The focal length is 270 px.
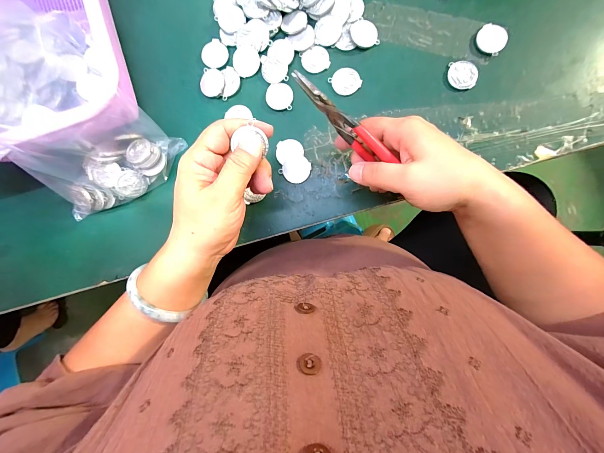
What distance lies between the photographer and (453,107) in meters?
0.285

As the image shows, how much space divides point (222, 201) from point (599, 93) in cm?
38.4

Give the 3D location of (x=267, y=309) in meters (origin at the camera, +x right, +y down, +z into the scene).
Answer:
(-0.024, 0.058, 0.189)

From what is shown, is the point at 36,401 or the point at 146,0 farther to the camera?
the point at 146,0

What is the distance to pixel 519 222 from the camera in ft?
0.666

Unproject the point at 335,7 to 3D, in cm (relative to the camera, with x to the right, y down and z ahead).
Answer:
(3.6, -23.1, 28.4)

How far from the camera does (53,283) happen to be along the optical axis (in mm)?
306

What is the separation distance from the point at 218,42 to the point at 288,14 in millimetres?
83

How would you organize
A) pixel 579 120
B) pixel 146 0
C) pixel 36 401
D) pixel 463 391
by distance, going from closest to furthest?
pixel 463 391
pixel 36 401
pixel 579 120
pixel 146 0

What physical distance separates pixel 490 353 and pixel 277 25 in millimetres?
349

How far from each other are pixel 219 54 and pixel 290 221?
20.2 centimetres

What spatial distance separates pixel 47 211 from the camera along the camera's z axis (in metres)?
0.306

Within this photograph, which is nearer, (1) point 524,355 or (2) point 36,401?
(1) point 524,355

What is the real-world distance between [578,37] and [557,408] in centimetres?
35.2

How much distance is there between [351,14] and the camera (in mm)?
288

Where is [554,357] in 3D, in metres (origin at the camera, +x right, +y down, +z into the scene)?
(0.151, 0.078, 0.161)

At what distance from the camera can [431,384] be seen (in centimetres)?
14.8

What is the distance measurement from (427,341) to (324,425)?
3.02 inches

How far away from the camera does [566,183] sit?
37.21 inches

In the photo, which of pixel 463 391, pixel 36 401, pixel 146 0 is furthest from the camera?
pixel 146 0

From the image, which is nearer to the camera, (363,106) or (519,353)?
(519,353)

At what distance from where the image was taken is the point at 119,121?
0.954 ft

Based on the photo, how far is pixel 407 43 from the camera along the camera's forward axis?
0.951 feet
